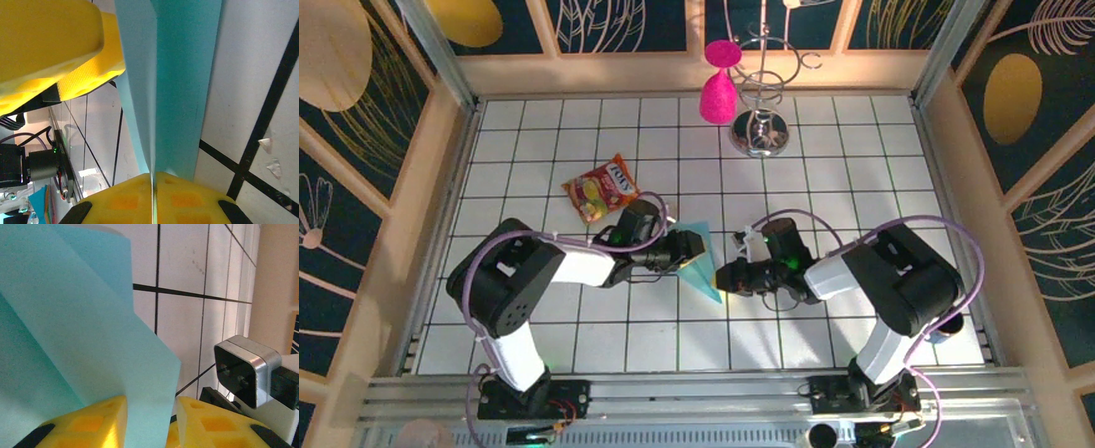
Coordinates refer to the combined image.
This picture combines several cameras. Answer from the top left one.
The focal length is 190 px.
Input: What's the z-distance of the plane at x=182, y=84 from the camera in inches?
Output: 3.3 in.
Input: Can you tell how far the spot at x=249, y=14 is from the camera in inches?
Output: 2.4 in.
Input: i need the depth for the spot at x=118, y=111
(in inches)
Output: 6.1 in.
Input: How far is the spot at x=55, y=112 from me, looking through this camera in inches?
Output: 20.4 in.
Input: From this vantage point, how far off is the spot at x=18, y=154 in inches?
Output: 14.4 in.
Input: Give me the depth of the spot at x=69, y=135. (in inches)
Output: 13.8 in.
